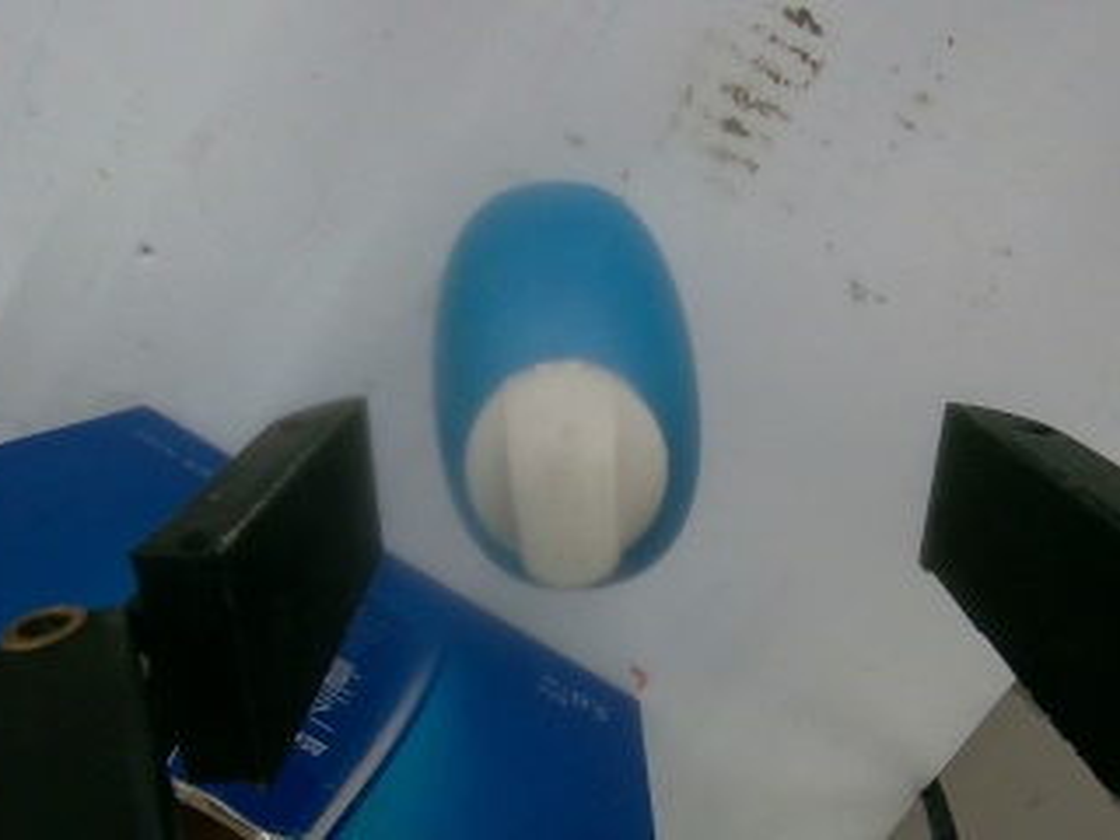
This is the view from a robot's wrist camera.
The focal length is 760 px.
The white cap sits 0.114 m from the camera.
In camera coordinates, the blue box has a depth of 0.244 m.
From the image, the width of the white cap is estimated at 0.032 m.
